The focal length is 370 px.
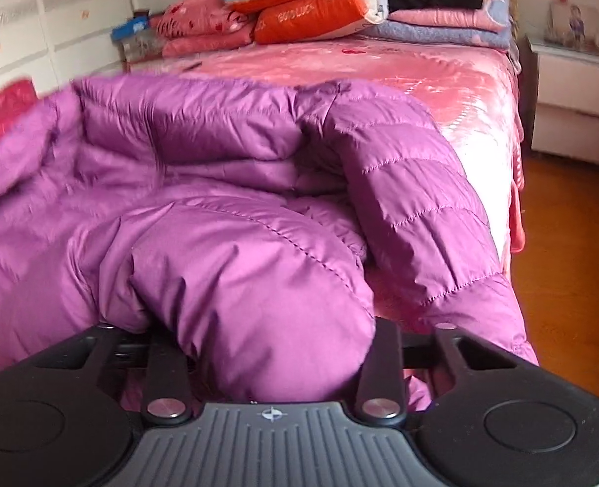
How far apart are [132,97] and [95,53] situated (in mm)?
2480

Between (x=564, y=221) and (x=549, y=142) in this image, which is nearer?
(x=564, y=221)

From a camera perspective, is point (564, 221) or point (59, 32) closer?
point (564, 221)

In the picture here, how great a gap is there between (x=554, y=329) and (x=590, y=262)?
30.1 cm

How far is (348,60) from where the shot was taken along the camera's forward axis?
3.079 feet

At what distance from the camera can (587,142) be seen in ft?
3.440

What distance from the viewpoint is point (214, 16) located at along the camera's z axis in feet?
4.626

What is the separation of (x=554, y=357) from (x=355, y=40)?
122.3 centimetres

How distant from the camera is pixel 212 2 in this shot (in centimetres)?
141.3

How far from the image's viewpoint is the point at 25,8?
154.1 centimetres

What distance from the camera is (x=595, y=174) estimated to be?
3.670 feet

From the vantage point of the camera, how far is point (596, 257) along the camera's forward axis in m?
0.812

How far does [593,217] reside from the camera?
93.8 centimetres

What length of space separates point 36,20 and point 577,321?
307.2cm

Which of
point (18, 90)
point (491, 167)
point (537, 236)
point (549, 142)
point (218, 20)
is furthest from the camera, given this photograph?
point (218, 20)

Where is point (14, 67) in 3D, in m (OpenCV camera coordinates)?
(-1.824, -1.105, 1.633)

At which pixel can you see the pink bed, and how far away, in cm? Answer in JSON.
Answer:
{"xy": [420, 82], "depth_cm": 68.0}

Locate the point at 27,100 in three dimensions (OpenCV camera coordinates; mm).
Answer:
(-519, -268, 525)
